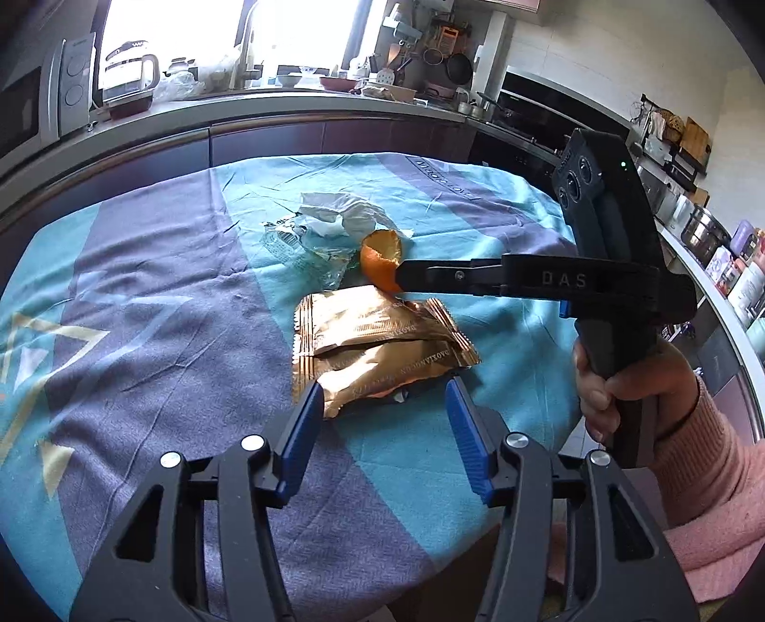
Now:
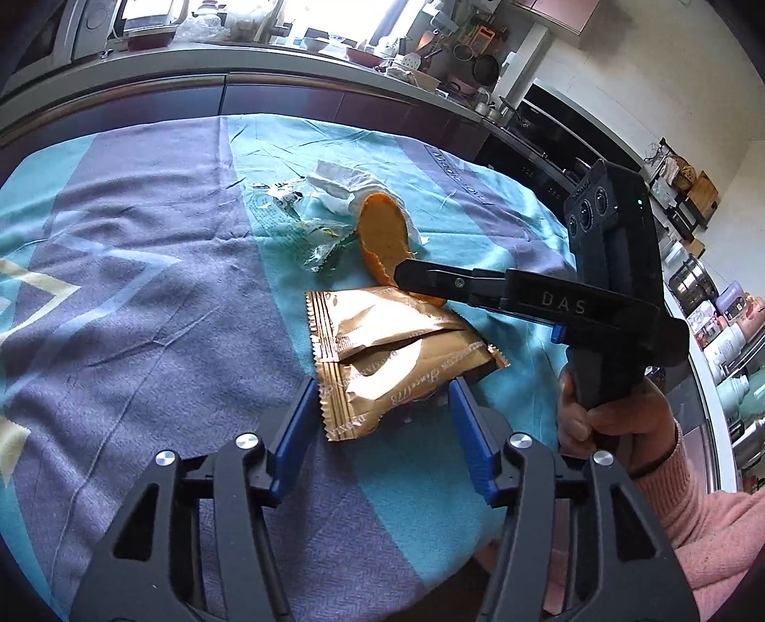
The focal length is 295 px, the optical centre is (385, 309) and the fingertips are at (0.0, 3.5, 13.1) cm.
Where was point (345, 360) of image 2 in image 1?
[322, 355]
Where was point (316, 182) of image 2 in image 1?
[309, 210]
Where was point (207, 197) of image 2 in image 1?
[208, 243]
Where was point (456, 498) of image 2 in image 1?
[457, 471]
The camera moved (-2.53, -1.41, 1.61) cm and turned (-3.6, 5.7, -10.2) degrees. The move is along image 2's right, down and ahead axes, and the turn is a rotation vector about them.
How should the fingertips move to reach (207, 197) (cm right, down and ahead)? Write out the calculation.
Match in image 1: (208, 243)
Lens distortion: too large to triangulate
Estimated depth: about 17.3 cm
Right of the camera: about -12.8 cm
Down from the camera: about -8.1 cm
Offset = (right, down, depth) - fingertips = (-12.8, -8.1, 17.3) - (0.0, 3.5, 13.1) = (-12.8, -11.6, 4.2) cm
Between the fingers? no
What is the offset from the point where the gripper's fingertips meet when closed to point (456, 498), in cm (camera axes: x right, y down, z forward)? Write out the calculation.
Match in image 1: (457, 471)
Lens distortion: too large to triangulate
Estimated depth: about 11.6 cm
Right of the camera: about 3.4 cm
Down from the camera: about 8.9 cm
Offset = (right, down, depth) - fingertips = (3.4, 8.9, 11.6) - (0.0, 3.5, 13.1) = (3.4, 5.4, -1.5) cm
Between the fingers? no
